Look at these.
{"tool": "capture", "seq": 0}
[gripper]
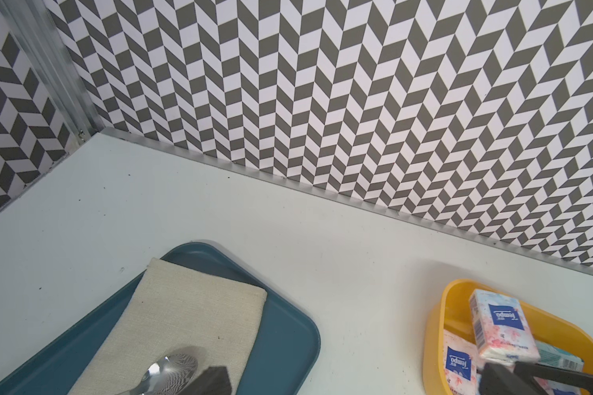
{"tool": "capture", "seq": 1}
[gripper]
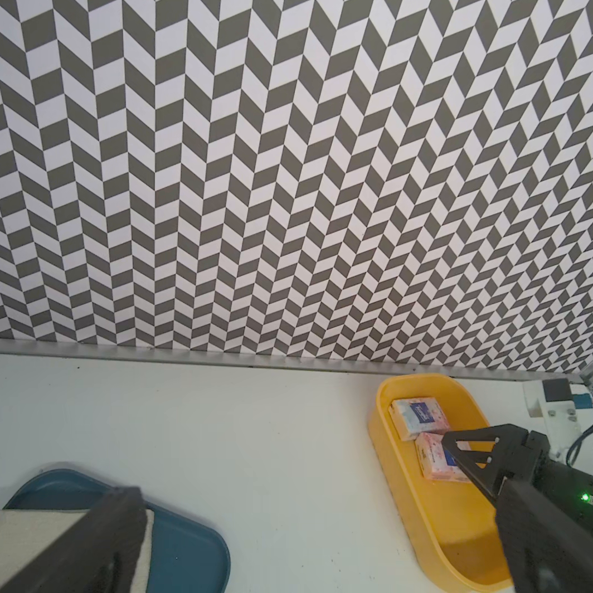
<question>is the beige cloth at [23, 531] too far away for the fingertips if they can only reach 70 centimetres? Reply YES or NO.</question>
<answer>NO</answer>
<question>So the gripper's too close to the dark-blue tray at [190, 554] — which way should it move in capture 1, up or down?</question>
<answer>up</answer>
